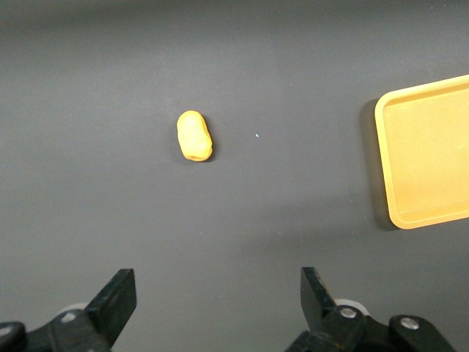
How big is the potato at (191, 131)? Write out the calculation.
Physical span ≈ 9.4 cm
Opposite edges: (185, 112), (202, 161)
Apparent span = √((202 − 185)² + (161 − 112)²) = 52 px
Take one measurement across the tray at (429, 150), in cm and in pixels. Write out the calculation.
Physical span ≈ 26.4 cm
Opposite edges: (415, 86), (415, 228)
Apparent span = 228 − 86 = 142 px
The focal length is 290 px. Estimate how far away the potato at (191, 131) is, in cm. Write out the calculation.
Distance = focal length × physical span / apparent span = 290 × 9.4 / 52 = 52.4 cm
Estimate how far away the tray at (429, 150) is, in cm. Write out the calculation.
Distance = focal length × physical span / apparent span = 290 × 26.4 / 142 = 53.9 cm
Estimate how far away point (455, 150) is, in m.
0.544
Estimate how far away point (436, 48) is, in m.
0.523
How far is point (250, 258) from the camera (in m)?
0.585
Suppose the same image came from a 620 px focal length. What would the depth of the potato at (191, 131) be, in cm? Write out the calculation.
Distance = focal length × physical span / apparent span = 620 × 9.4 / 52 = 112.1 cm
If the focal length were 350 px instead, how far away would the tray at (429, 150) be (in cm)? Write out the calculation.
Distance = focal length × physical span / apparent span = 350 × 26.4 / 142 = 65.1 cm
